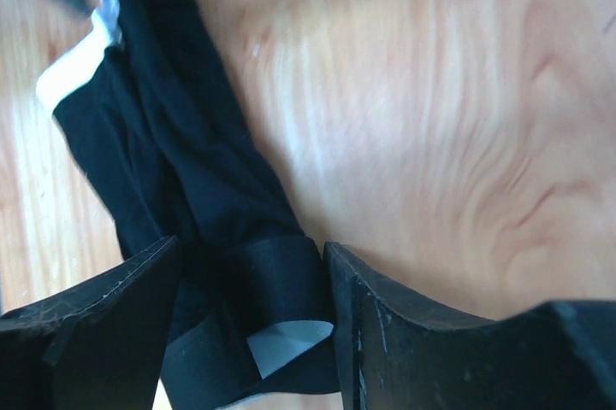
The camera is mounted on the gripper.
Prompt: For alignment with the black cloth near (185, 181), what lateral step should the arm take?
Response: Left 29 millimetres.

